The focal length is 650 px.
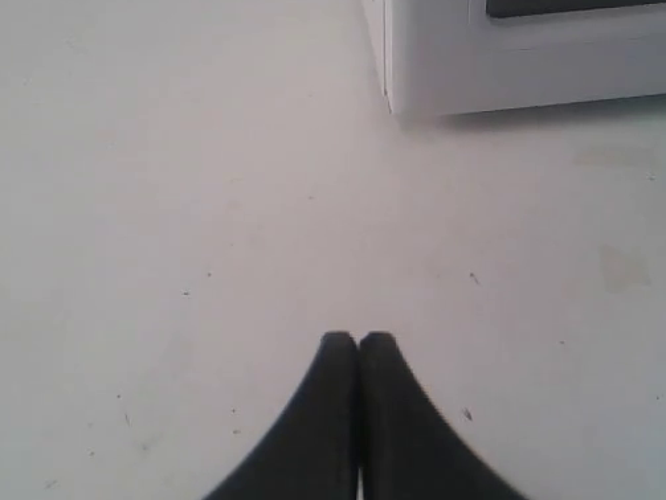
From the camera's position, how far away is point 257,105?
463 millimetres

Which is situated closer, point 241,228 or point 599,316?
point 599,316

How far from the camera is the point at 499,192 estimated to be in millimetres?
372

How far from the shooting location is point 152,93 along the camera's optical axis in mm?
482

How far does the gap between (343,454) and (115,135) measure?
39.9cm

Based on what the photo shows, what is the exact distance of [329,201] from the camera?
1.216 ft

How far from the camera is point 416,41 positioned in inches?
13.95

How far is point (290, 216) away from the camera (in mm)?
362

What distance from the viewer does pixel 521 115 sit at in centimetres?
43.7

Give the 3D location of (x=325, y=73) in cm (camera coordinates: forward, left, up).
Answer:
(49.8, 0.6, 13.7)

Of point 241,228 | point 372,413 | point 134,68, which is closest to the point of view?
point 372,413

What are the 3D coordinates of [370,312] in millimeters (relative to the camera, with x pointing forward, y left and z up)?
(304, -17, -29)

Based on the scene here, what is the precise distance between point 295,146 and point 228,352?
0.172m

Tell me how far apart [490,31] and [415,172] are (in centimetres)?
9.1

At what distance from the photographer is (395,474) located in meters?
0.075

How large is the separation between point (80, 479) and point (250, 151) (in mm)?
226

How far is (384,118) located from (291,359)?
0.701 ft

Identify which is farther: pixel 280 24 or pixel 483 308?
pixel 280 24

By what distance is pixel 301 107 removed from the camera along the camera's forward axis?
1.499ft

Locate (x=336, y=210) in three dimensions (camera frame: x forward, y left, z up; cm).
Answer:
(36.4, -0.2, 2.2)

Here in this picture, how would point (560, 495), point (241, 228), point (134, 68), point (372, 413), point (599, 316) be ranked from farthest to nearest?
1. point (134, 68)
2. point (241, 228)
3. point (599, 316)
4. point (560, 495)
5. point (372, 413)

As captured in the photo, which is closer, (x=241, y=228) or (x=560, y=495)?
(x=560, y=495)

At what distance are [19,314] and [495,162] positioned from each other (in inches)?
10.75
